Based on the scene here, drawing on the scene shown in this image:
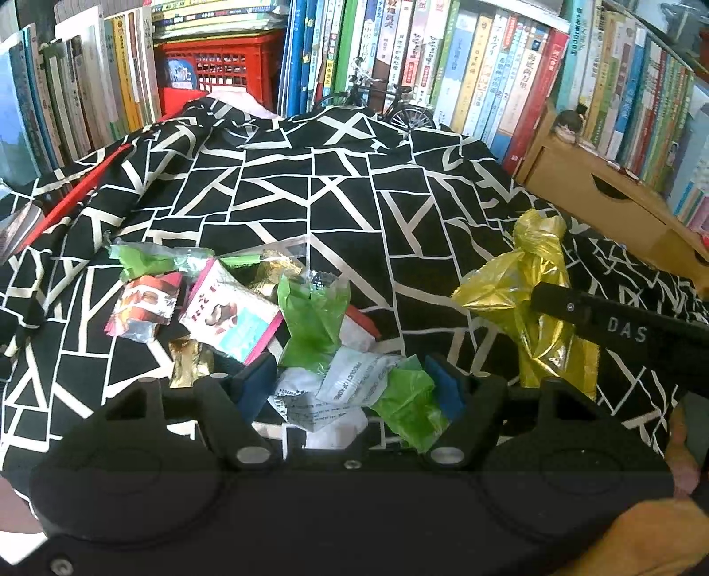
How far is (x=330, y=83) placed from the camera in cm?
40.8

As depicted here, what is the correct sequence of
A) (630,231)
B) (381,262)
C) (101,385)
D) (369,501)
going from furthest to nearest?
(630,231), (381,262), (101,385), (369,501)

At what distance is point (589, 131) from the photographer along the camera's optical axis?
0.345 meters

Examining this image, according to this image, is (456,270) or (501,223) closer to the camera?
(456,270)

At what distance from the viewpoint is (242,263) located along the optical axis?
264 mm

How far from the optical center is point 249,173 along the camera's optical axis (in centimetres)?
37.1

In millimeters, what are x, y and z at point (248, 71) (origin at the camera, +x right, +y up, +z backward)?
(-148, 298, -389)

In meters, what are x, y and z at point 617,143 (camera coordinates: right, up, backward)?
(0.387, 0.200, -0.337)

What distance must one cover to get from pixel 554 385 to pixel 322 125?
1.352 ft

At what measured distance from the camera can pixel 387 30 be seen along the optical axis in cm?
34.2

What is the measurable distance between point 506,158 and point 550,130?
0.261ft

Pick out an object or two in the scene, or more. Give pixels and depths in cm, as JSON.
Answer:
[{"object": "red wrapper", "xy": [142, 305], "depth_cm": 21.7}, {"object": "small model bicycle", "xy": [390, 106], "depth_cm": 41.2}, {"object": "pink-edged snack packet", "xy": [231, 310], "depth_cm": 23.4}, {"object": "red crate", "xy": [221, 66], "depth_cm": 40.0}, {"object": "black-and-white patterned cloth", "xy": [336, 190], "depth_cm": 36.4}, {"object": "red stick", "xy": [75, 199], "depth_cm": 27.4}]

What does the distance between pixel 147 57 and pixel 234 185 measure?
304mm

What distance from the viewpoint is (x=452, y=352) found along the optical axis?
0.261 metres

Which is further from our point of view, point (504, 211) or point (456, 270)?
point (504, 211)

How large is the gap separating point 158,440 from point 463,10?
475mm

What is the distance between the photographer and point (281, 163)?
1.265ft

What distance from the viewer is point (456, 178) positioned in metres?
0.406
